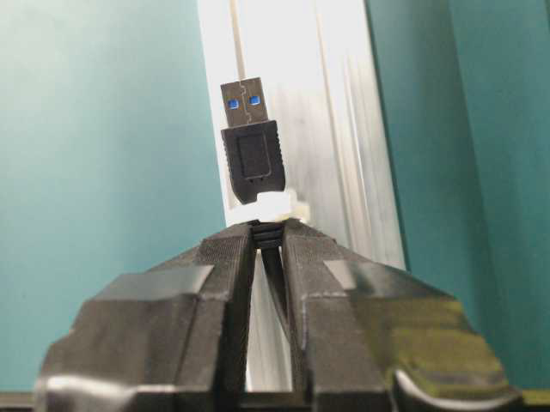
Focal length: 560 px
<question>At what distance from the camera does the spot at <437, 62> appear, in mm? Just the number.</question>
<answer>232</answer>
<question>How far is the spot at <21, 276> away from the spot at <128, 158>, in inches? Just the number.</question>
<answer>2.4</answer>
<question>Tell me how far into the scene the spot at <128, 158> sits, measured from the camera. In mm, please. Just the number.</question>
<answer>220</answer>
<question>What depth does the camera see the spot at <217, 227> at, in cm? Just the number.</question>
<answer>21.9</answer>
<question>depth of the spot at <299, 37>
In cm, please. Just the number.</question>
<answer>21.1</answer>
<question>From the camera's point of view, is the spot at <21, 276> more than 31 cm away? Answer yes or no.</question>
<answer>no</answer>
